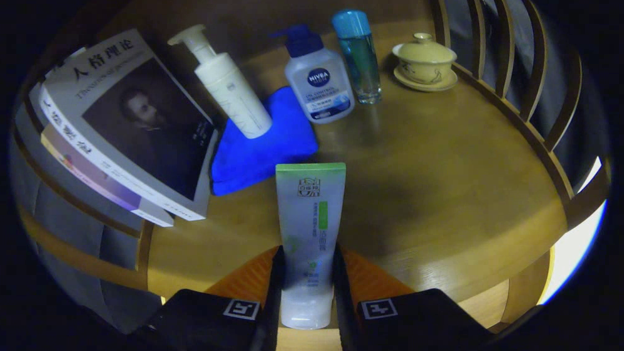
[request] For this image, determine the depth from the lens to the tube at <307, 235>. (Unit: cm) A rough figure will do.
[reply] Maybe 12 cm.
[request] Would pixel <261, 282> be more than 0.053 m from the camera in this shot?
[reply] Yep
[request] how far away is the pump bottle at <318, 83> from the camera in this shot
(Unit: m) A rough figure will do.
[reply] 0.19 m.
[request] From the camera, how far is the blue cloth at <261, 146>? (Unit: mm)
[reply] It's about 221 mm away.
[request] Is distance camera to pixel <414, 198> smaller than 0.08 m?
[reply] Nope
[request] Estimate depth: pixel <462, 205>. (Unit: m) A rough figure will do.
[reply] Roughly 0.14 m from the viewpoint.
